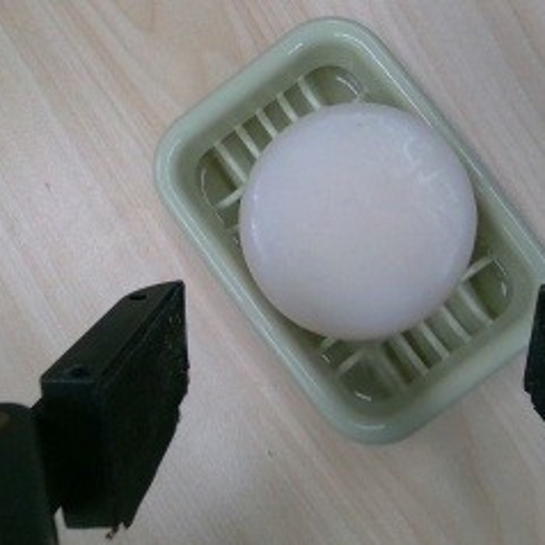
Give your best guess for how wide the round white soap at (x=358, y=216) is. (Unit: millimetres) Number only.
62
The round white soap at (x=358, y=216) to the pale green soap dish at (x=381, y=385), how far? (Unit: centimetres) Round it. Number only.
7
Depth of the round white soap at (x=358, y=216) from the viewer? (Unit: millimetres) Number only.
130
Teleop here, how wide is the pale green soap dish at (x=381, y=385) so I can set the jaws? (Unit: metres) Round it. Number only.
0.12
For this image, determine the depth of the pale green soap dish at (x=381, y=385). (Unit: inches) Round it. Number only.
7
